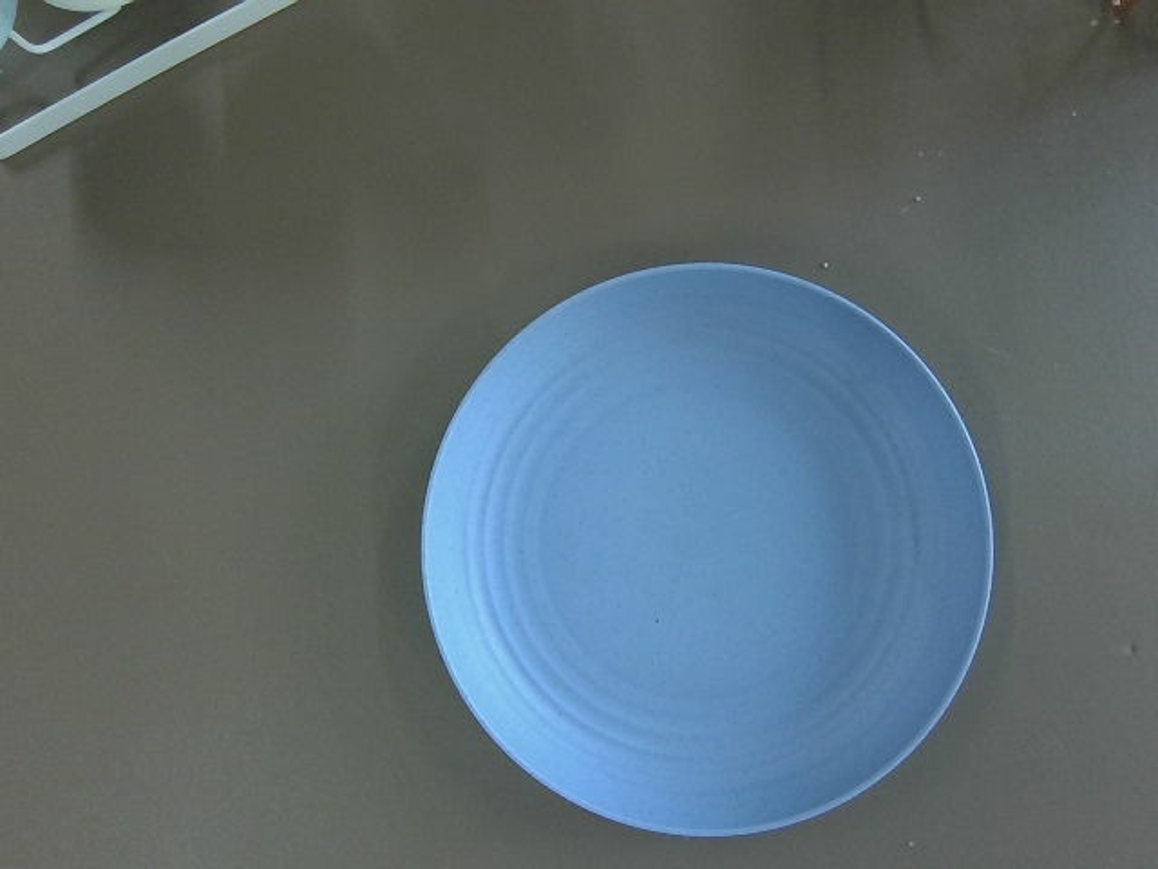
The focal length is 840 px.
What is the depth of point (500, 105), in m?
0.367
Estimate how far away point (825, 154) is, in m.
0.364
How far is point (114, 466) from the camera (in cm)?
36.5
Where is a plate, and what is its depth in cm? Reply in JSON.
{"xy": [706, 553], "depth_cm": 35.7}
